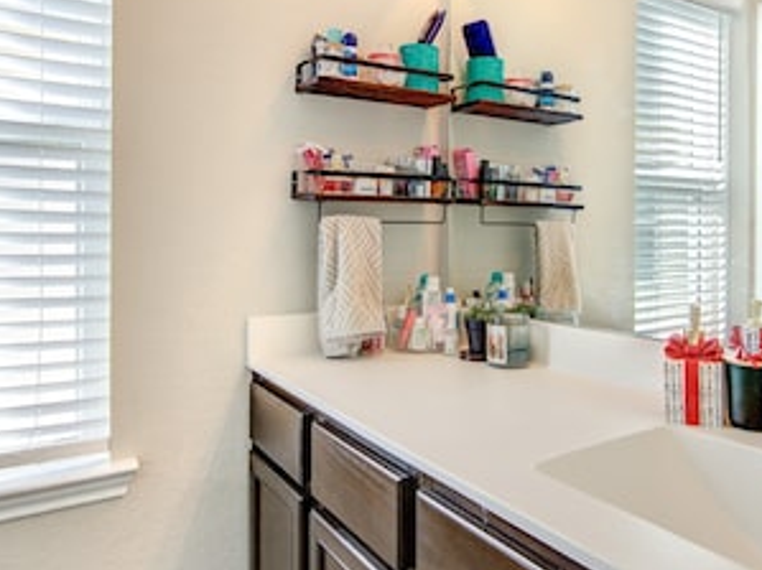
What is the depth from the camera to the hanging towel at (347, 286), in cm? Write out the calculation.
Edge pixels: (351, 215), (351, 356)
Physical size across the view ~ 34.9 cm
Size in pixels = 356 - 215 = 141 px
Focal length ~ 630 px
Depth = focal length * physical size / size in pixels = 630 * 34.9 / 141 = 155.9 cm
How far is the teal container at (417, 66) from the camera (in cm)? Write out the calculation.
Edge pixels: (419, 41), (419, 90)
Physical size across the view ~ 13.3 cm
Size in pixels = 90 - 41 = 49 px
Depth = focal length * physical size / size in pixels = 630 * 13.3 / 49 = 171.0 cm
